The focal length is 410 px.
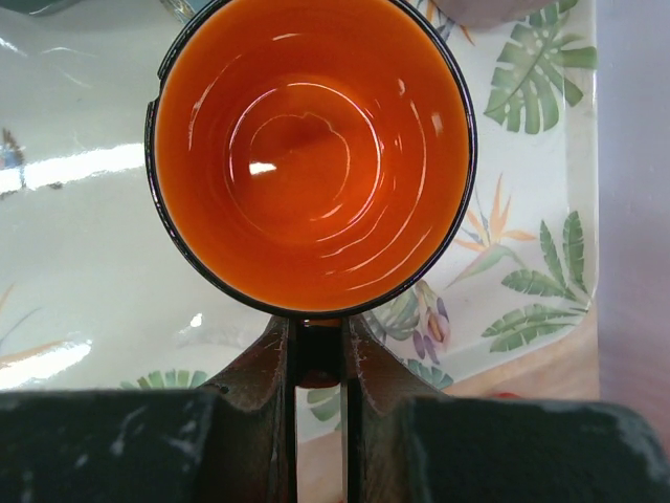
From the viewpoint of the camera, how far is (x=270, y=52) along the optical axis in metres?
0.12

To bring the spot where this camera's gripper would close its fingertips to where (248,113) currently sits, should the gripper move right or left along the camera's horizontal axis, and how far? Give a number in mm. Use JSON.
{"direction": "left", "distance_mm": 25}

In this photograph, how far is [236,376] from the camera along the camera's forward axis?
0.08m

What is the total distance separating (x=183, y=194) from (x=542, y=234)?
262mm

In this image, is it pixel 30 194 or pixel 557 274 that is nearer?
pixel 30 194

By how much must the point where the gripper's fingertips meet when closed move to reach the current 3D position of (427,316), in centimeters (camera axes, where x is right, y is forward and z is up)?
(6.5, 12.1, -2.1)

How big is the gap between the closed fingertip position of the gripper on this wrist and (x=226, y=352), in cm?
10.4

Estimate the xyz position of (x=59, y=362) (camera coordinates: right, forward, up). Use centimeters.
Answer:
(-13.7, 20.2, -5.3)

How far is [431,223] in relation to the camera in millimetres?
121

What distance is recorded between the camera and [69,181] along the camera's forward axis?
0.19 m

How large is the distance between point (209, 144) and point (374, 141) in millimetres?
57

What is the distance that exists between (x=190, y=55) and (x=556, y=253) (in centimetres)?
28.6

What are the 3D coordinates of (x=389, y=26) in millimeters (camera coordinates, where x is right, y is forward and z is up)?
(15, 109, 61)

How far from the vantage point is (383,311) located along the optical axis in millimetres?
258

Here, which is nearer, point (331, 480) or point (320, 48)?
point (320, 48)

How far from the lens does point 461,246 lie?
0.884 ft

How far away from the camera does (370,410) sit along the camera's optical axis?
0.188ft

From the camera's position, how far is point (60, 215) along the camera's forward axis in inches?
7.48

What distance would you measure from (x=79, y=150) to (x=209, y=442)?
7.71 inches

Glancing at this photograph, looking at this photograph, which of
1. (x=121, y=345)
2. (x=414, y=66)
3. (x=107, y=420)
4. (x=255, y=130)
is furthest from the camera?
(x=121, y=345)

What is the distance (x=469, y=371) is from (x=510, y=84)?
0.19 meters

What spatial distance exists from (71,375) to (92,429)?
212 millimetres

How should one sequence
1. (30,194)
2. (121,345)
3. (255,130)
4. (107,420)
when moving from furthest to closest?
(121,345) → (30,194) → (255,130) → (107,420)

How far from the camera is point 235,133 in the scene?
0.448ft

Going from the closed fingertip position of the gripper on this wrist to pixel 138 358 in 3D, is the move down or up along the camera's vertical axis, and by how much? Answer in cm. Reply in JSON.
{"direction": "down", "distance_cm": 3.4}

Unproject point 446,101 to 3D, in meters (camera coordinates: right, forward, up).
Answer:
(0.032, 0.116, 0.044)

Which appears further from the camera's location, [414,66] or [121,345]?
[121,345]
